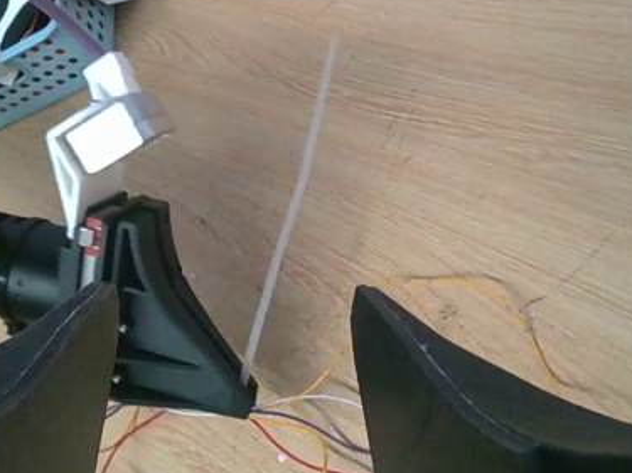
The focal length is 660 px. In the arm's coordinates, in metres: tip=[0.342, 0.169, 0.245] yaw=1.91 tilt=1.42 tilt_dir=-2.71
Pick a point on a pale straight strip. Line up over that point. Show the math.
Pale straight strip: at (334, 47)
Where the gripper would land: (493, 458)
Error right in the image: about -0.060 m
Error up in the image: about 0.287 m
Image right, in the arm's axes = (cos(yaw), sin(yaw)) = (cos(1.91), sin(1.91)) = (-0.333, 0.943)
Image up, in the arm's axes = (-sin(yaw), cos(yaw)) = (-0.943, -0.333)
Move = error right * image right + error up * image up = -0.060 * (-0.333, 0.943) + 0.287 * (-0.943, -0.333) = (-0.251, -0.152) m
New position = tip + move = (0.342, 0.169) + (-0.251, -0.152) = (0.091, 0.017) m
Distance to move = sqrt((-0.251)^2 + (-0.152)^2) = 0.293 m
Lined up before moving (within 0.02 m)? 0.293 >= 0.02, so no
